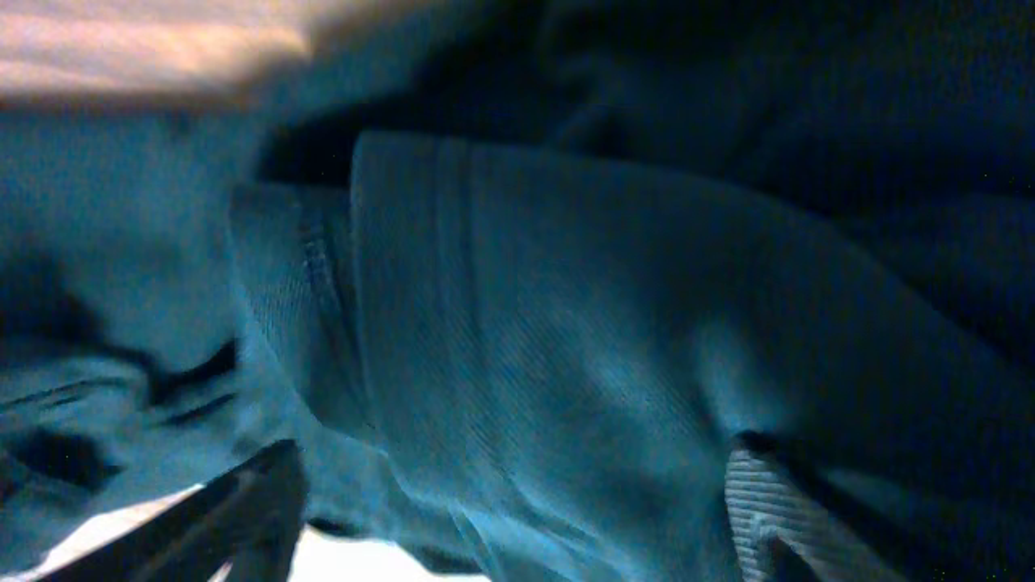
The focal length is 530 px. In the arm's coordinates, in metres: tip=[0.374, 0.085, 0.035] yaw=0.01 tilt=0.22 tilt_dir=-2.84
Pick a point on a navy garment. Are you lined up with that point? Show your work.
Navy garment: pixel (608, 240)
Where the gripper would land: (514, 471)
Offset right in the picture: about 0.012 m
Offset up in the picture: about 0.041 m
Picture right, in the arm's axes = (cos(yaw), sin(yaw)) = (cos(0.01), sin(0.01)) = (1.000, 0.010)
Picture up, in the arm's axes = (-sin(yaw), cos(yaw)) = (-0.010, 1.000)
Move = offset right * picture right + offset up * picture up = 0.012 * (1.000, 0.010) + 0.041 * (-0.010, 1.000) = (0.012, 0.041) m
Goal = tip + move = (0.374, 0.085) + (0.012, 0.041) = (0.386, 0.126) m
Length of the move = sqrt(0.012^2 + 0.041^2) = 0.043 m
Lined up (within 0.02 m)? 0.043 >= 0.02, so no
